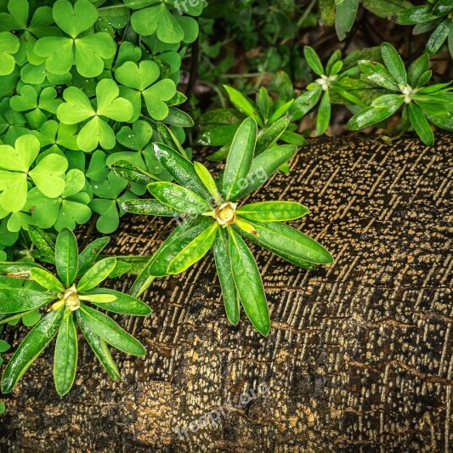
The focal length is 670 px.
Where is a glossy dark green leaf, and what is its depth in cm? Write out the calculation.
Location: (248, 283)
Endpoints: (230, 229), (265, 336)
Size in the image = sqrt((265 - 230)**2 + (336 - 229)**2) = 113 px
Physical size ~ 7.1 cm
Depth = focal length * physical size / size in the image = 670 * 7.1 / 113 = 42.1 cm
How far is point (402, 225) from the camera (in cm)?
44.9
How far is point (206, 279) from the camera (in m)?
0.47
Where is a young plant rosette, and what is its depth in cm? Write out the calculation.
Location: (224, 221)
Endpoints: (155, 151), (313, 268)
Size in the image = sqrt((313 - 155)**2 + (268 - 151)**2) = 197 px
Physical size ~ 12.8 cm
Depth = focal length * physical size / size in the image = 670 * 12.8 / 197 = 43.5 cm
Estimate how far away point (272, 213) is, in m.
0.43
